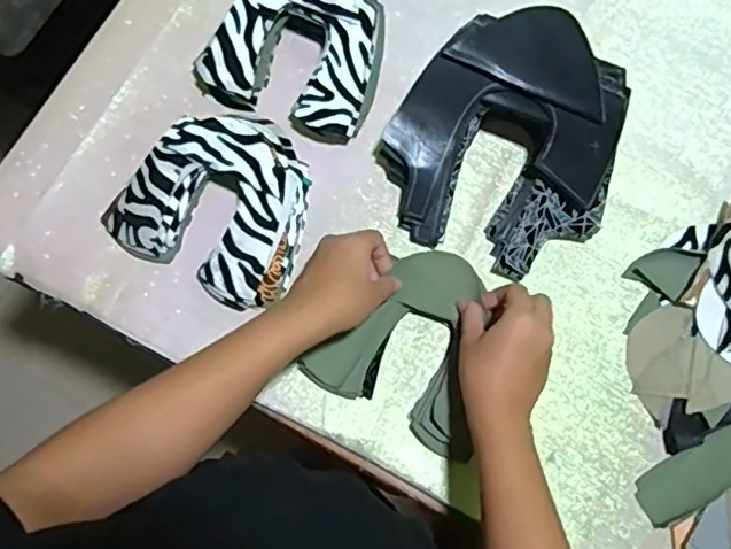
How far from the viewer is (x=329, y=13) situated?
589 mm

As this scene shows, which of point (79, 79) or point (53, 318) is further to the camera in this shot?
point (53, 318)

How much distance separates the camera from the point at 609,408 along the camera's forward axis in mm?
558

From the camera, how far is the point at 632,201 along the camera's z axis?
1.965 feet

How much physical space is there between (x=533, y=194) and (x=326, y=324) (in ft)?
0.780

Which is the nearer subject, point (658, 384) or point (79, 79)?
point (658, 384)

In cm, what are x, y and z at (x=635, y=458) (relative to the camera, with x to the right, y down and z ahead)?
(23.0, 15.7, 54.7)

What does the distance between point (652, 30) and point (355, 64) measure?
30.6cm

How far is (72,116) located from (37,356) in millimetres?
910

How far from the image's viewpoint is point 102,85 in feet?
2.074

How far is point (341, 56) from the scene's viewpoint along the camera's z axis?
588 mm

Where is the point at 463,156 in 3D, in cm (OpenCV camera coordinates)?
(9.1, -11.0, 59.8)

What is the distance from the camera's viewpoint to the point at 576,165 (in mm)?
549

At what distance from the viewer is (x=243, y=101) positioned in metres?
0.628

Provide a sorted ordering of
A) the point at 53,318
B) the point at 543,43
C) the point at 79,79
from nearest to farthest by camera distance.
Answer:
the point at 543,43, the point at 79,79, the point at 53,318

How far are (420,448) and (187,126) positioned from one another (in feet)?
1.148

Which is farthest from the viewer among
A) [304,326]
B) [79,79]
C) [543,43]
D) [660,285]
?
[79,79]

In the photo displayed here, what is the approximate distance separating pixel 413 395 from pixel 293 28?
15.12 inches

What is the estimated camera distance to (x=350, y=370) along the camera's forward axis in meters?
0.552

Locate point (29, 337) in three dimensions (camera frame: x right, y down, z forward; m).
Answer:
(-0.707, 0.131, 1.350)

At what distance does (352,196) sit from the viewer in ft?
1.981

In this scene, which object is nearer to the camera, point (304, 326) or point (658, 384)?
point (304, 326)

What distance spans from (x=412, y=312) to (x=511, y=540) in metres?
0.225
